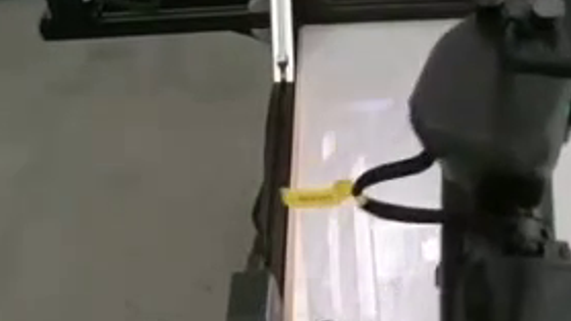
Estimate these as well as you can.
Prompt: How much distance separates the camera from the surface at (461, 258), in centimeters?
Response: Roughly 30.1 cm.

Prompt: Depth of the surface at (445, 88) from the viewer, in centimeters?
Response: The surface at (445, 88) sits about 26.9 cm away.

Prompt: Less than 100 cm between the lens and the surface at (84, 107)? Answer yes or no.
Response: no

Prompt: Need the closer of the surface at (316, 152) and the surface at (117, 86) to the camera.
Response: The surface at (316, 152), it seems.

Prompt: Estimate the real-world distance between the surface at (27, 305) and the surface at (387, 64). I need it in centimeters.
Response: Estimated: 126.0 cm.

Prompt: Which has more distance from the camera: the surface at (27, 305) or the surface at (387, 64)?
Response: I think the surface at (27, 305).

